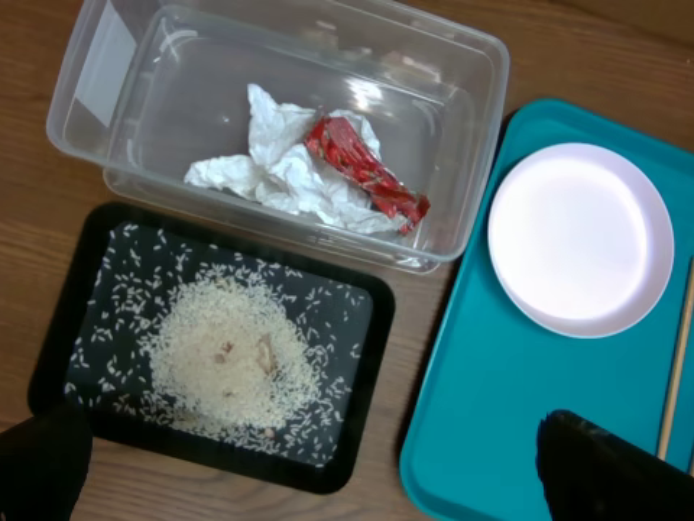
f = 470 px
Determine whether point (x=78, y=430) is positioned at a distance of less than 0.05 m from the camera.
no

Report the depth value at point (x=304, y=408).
Point (x=304, y=408) sits about 42.2 cm away.

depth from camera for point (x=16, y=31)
41.8 cm.

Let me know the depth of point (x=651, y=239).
That's 48.5 cm.

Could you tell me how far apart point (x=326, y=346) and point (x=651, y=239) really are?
34.1 cm or so.

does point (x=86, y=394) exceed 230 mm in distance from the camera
yes

